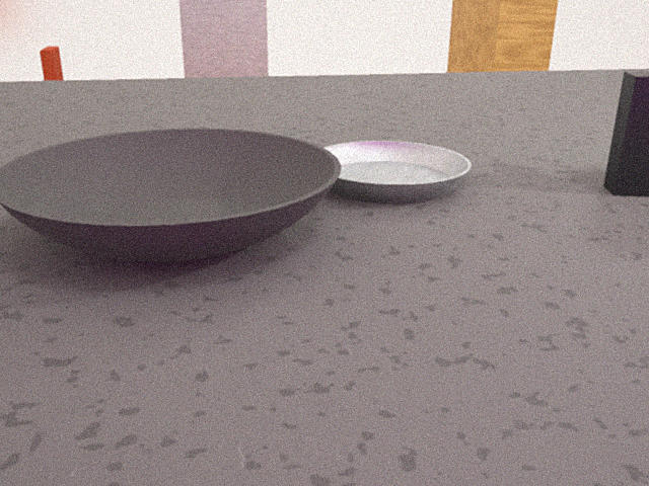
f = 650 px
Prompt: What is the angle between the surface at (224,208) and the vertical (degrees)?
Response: 90°

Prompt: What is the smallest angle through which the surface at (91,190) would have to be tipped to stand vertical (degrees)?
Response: 56°

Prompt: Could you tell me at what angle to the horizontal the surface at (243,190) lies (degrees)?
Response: 27°

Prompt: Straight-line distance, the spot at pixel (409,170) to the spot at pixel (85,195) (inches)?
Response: 7.8 inches

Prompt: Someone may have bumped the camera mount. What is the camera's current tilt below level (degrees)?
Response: 23°

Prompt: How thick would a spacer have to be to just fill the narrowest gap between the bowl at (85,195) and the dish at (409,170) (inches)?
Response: 0.6 inches

